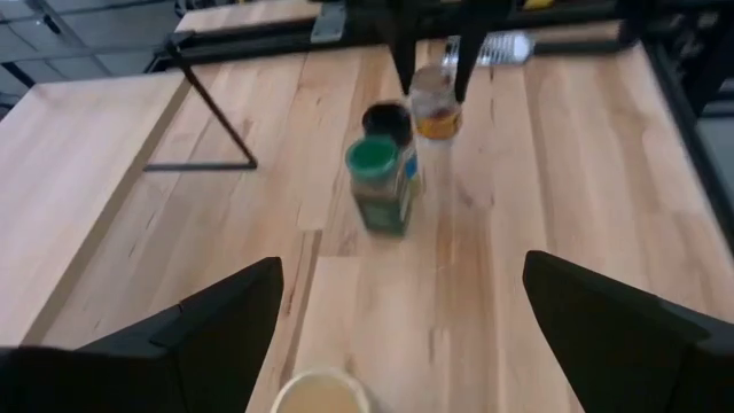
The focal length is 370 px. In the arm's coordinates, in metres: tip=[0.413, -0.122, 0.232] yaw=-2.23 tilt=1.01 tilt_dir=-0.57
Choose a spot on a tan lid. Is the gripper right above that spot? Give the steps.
Tan lid: at (325, 392)
Going straight down, the gripper lands at: (427, 411)
Error right in the image ~ -0.055 m
Error up in the image ~ -0.006 m (measured parallel to the ground, though from here the point appears above the landing spot)
Image right, in the arm's axes = (cos(yaw), sin(yaw)) = (cos(-2.23), sin(-2.23)) = (-0.612, -0.790)
Image up, in the arm's axes = (-sin(yaw), cos(yaw)) = (0.790, -0.612)
Move = error right * image right + error up * image up = -0.055 * (-0.612, -0.790) + (-0.006) * (0.790, -0.612) = (0.029, 0.047) m
New position = tip + move = (0.413, -0.122) + (0.029, 0.047) = (0.442, -0.075) m
Length of the move = sqrt(0.029**2 + 0.047**2) = 0.055 m
Lined up (within 0.02 m)? 0.055 >= 0.02, so no
